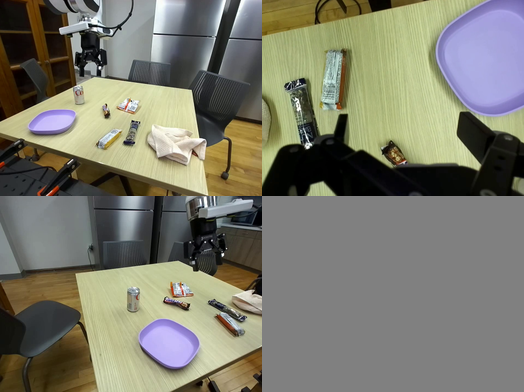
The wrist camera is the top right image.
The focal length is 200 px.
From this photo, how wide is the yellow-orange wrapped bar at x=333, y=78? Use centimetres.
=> 4.2
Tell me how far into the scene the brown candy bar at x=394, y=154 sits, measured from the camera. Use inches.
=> 15.0
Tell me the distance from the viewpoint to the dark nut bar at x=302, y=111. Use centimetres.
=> 40.7
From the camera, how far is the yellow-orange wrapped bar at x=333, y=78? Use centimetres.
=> 39.0
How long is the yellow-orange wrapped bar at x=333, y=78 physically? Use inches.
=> 4.6
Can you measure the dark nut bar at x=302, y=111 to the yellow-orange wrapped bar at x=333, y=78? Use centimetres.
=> 9.1
